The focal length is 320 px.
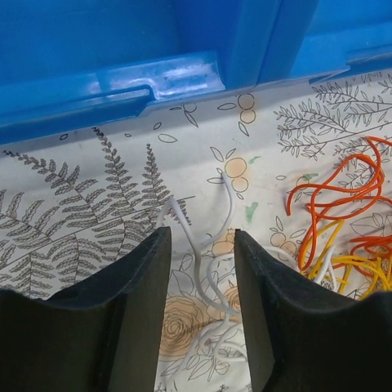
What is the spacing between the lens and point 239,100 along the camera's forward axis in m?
0.175

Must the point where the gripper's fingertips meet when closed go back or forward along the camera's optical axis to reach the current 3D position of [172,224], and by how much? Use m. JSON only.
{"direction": "forward", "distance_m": 0.028}

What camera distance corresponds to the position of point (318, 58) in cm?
12.2

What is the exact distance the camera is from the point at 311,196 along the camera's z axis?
0.190 meters

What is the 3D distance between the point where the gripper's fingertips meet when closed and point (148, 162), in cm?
5.0

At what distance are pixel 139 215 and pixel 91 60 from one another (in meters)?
0.080

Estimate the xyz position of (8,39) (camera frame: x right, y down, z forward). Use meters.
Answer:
(-0.086, -0.072, 0.148)

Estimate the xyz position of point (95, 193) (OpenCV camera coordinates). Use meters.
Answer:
(-0.052, -0.001, 0.167)

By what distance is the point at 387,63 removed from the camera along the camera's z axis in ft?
0.511

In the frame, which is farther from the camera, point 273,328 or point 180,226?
point 180,226

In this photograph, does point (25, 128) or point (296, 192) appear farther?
point (296, 192)

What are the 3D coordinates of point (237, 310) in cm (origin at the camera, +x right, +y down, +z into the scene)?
(2.5, 6.9, 19.2)

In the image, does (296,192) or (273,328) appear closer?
(273,328)

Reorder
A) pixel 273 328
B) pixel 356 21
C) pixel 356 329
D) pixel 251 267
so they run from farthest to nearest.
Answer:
pixel 356 21, pixel 251 267, pixel 273 328, pixel 356 329

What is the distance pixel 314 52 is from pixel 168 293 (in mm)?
140

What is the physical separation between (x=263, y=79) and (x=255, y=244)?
6.1cm

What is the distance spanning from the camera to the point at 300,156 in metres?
0.186

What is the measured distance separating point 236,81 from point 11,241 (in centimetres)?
13.4

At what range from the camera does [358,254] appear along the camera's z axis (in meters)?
0.202

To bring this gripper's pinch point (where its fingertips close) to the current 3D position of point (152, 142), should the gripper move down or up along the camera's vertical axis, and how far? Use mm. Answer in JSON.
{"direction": "up", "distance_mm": 47}

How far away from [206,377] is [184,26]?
0.196 meters

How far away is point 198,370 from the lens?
0.629ft

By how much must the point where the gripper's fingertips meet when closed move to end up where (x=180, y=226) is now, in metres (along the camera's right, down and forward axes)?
(-0.011, -0.002, 0.029)

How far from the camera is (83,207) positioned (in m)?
0.167

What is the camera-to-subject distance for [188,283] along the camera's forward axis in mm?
183

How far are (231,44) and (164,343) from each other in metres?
0.161

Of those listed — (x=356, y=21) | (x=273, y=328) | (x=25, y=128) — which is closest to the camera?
(x=273, y=328)
